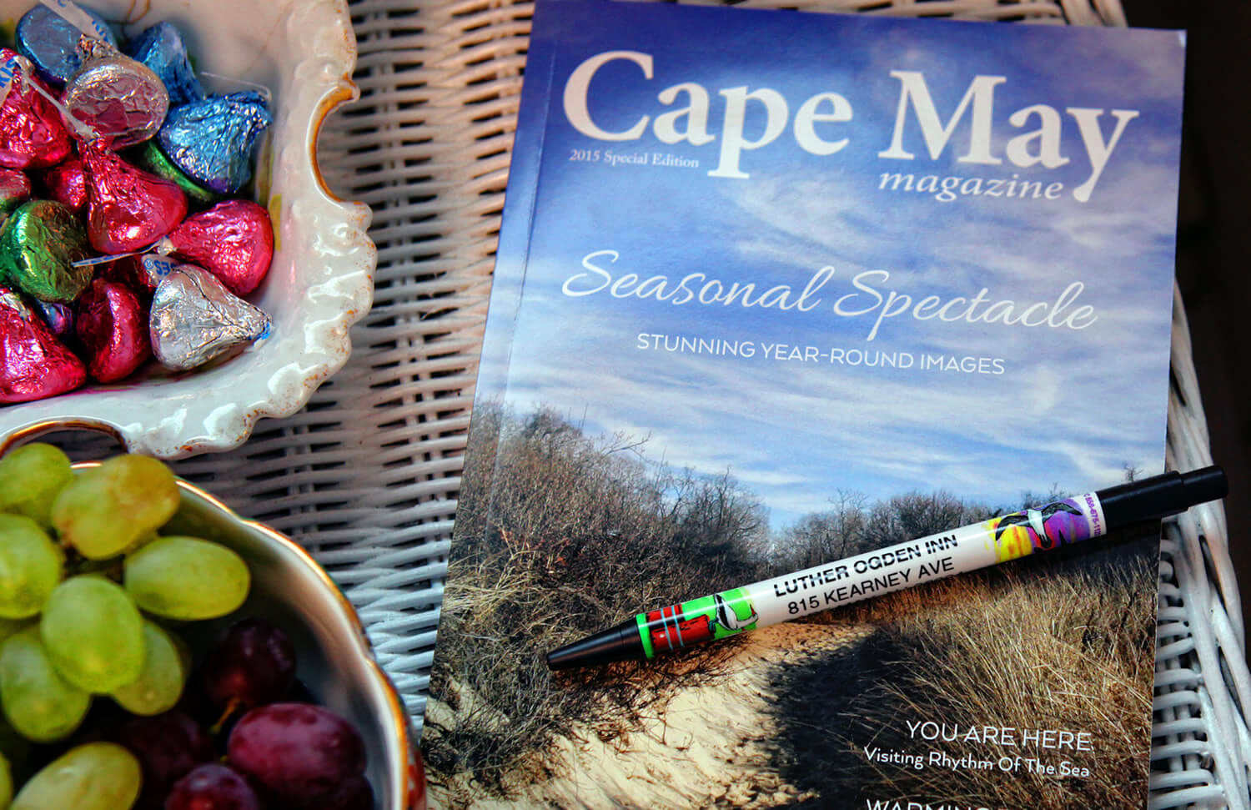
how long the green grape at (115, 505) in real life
0.8 inches
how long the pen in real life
5.6 inches
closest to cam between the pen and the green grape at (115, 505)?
the green grape
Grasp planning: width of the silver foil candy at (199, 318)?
0.9 inches
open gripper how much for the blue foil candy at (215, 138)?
0.9 inches
